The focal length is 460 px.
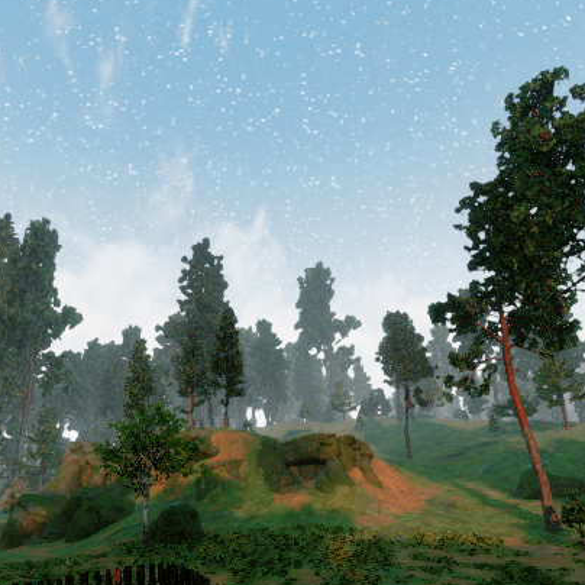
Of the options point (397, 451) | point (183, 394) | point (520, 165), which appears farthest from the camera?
point (397, 451)

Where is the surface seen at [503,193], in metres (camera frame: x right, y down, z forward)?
(18.61, -8.56, 46.63)

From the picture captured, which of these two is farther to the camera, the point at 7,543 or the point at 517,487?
the point at 517,487

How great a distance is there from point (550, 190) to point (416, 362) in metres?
36.2

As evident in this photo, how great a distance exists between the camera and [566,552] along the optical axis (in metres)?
29.6

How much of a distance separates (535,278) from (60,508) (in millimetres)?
50971

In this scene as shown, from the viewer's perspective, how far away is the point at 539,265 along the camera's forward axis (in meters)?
42.0

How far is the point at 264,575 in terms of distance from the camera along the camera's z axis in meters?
25.2

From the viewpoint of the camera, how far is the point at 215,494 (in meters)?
44.1

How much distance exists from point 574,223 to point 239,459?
3735 cm

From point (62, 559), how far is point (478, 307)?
39452 mm

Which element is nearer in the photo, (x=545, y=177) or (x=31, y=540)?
(x=31, y=540)

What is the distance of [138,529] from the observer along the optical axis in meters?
36.0

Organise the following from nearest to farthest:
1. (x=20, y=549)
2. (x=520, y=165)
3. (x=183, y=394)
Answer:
1. (x=20, y=549)
2. (x=520, y=165)
3. (x=183, y=394)

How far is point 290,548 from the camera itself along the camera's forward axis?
99.7 ft

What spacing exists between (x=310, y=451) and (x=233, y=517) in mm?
11743

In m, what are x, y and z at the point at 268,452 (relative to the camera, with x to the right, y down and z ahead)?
(-2.86, 17.76, 49.27)

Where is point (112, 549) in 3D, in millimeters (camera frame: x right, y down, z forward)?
(-13311, 19040, 30849)

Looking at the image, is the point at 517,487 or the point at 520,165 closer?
the point at 517,487

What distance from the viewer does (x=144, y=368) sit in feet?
220

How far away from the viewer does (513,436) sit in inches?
3133

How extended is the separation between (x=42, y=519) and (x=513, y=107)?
6430cm

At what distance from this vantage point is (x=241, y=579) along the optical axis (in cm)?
2430
